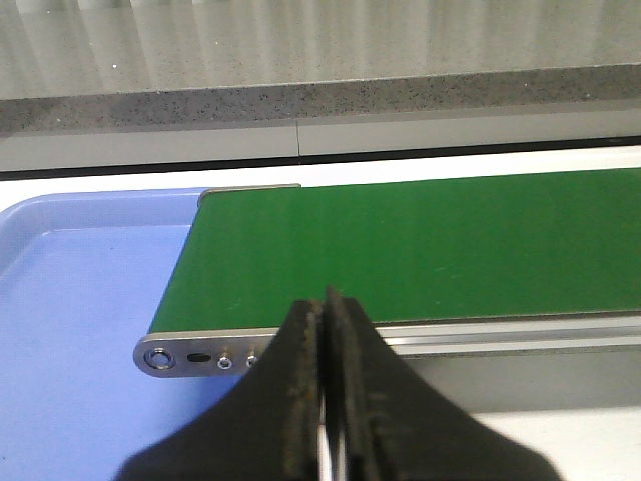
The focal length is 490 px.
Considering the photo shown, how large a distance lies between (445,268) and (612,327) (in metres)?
0.088

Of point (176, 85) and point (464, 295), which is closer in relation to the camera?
point (464, 295)

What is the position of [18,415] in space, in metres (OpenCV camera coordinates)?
(-0.182, 0.117, 0.300)

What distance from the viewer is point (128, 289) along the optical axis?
15.36 inches

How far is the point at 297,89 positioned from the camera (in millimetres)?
515

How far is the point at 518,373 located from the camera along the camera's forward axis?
0.275 metres

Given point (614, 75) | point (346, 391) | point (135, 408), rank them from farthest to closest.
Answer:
point (614, 75)
point (135, 408)
point (346, 391)

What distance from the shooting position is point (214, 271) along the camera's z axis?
0.298 m

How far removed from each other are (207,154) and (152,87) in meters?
0.090

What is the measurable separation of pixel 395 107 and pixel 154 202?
26.5 cm

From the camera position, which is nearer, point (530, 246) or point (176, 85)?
point (530, 246)

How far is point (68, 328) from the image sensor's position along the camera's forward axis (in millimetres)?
358

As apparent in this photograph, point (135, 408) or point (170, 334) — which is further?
point (135, 408)

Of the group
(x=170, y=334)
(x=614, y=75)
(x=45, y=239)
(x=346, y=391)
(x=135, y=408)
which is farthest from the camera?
(x=614, y=75)

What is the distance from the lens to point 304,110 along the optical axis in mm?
530

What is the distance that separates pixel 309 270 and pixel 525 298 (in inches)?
4.68

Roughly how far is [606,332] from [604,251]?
0.054m

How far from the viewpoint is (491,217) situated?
0.326 metres

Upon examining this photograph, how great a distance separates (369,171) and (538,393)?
308mm

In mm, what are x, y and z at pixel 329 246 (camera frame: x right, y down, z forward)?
(5, 16, 312)

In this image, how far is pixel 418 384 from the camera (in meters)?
0.075

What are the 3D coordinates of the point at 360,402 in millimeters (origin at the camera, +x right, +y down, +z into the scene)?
(5, 25, 69)

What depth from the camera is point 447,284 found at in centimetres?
27.5
